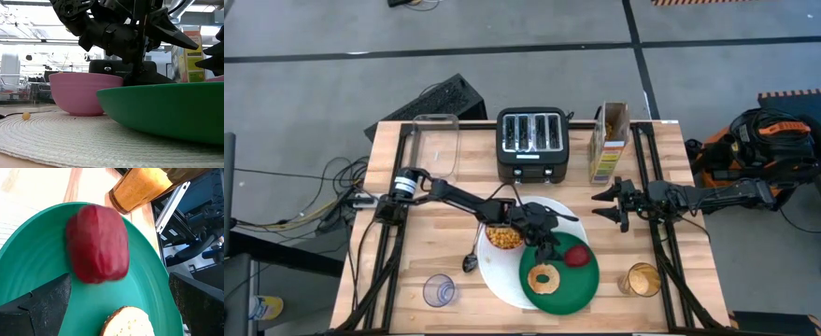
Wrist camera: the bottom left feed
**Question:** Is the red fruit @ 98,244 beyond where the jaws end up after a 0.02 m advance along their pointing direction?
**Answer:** Yes.

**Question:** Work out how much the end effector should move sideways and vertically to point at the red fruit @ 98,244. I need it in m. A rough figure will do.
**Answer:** 0.02 m to the left and 0.02 m up.

